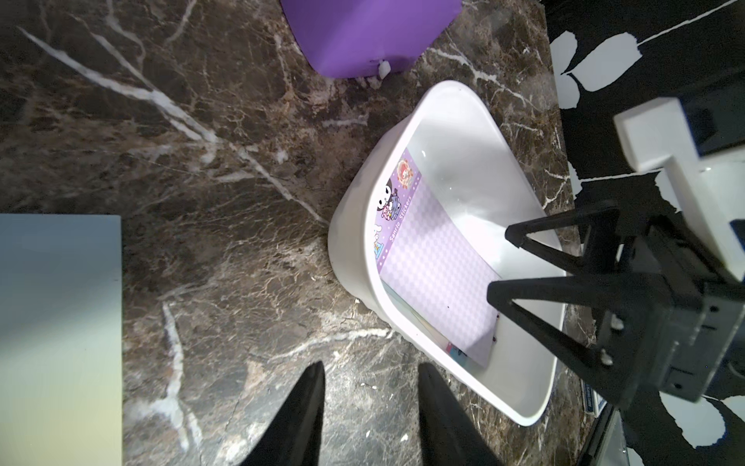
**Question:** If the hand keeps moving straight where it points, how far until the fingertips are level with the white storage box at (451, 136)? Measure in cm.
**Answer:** That'd be 15.2 cm.

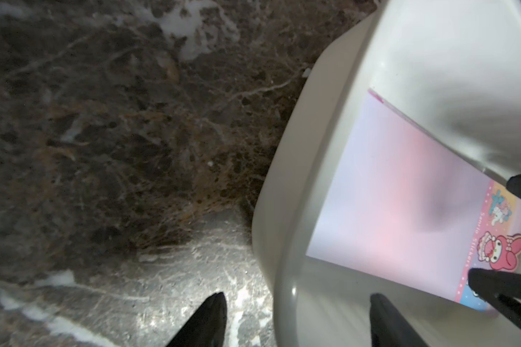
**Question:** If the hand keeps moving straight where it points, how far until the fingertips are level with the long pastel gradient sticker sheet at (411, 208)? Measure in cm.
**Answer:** That'd be 7.8 cm.

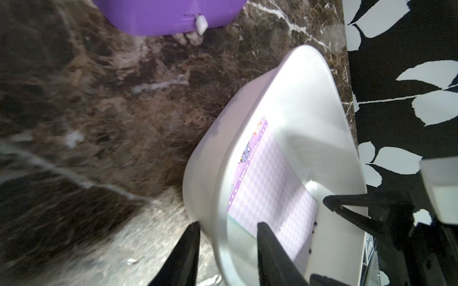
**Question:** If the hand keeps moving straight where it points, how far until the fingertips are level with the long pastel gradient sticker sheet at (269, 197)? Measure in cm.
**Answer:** That'd be 7.4 cm.

